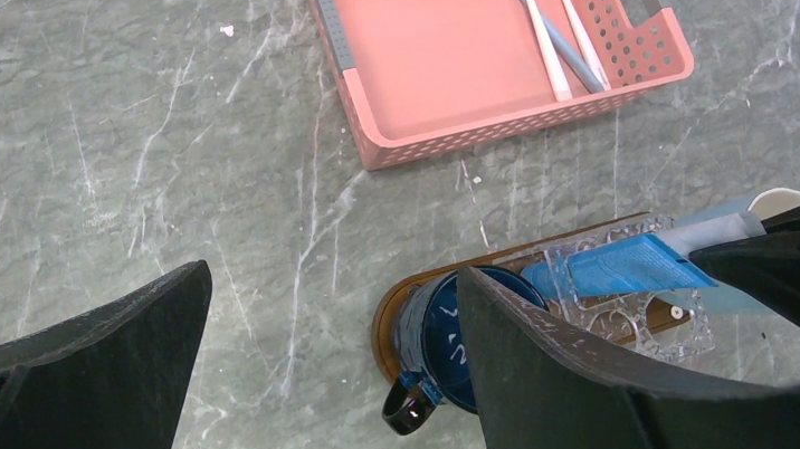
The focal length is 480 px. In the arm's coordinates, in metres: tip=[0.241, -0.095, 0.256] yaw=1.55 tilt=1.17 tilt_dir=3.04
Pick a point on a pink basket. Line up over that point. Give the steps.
Pink basket: pixel (427, 36)
Going straight down, the gripper lands at: (287, 321)
Error right in the image ≈ 0.118 m
Error up in the image ≈ 0.267 m
Image right, in the arm's axes = (cos(yaw), sin(yaw)) = (cos(1.55), sin(1.55)) = (0.021, 1.000)
Image up, in the arm's axes = (-sin(yaw), cos(yaw)) = (-1.000, 0.021)
Move = error right × image right + error up × image up = 0.118 × (0.021, 1.000) + 0.267 × (-1.000, 0.021) = (-0.265, 0.124) m
New position = tip + move = (0.241, -0.095) + (-0.265, 0.124) = (-0.024, 0.029) m
Length of the move = √((-0.265)² + 0.124²) = 0.293 m
Lined up already (within 0.02 m)? 0.293 ≥ 0.02, so no
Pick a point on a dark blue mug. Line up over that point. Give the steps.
Dark blue mug: pixel (434, 382)
Going straight down, the gripper lands at: (287, 321)
Error right in the image ≈ 0.079 m
Error up in the image ≈ -0.039 m
Image right, in the arm's axes = (cos(yaw), sin(yaw)) = (cos(1.55), sin(1.55)) = (0.021, 1.000)
Image up, in the arm's axes = (-sin(yaw), cos(yaw)) = (-1.000, 0.021)
Move = error right × image right + error up × image up = 0.079 × (0.021, 1.000) + (-0.039) × (-1.000, 0.021) = (0.041, 0.078) m
New position = tip + move = (0.241, -0.095) + (0.041, 0.078) = (0.282, -0.017) m
Length of the move = √(0.041² + 0.078²) = 0.088 m
Lined up already (within 0.02 m)? 0.088 ≥ 0.02, so no
